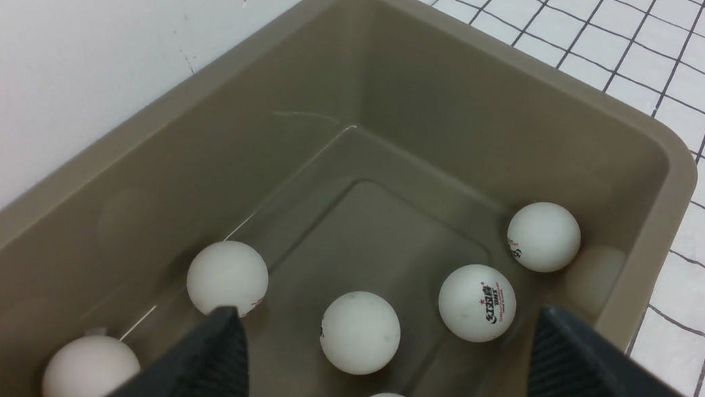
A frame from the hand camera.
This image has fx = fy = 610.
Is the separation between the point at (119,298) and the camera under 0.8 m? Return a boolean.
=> True
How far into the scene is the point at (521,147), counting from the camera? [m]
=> About 0.358 m.
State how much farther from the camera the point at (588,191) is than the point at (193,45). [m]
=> Close to 0.051 m.
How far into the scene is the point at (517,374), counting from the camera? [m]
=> It's 0.294 m away.
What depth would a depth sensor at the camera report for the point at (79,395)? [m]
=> I'd say 0.260 m.
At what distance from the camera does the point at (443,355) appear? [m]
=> The depth is 0.324 m.
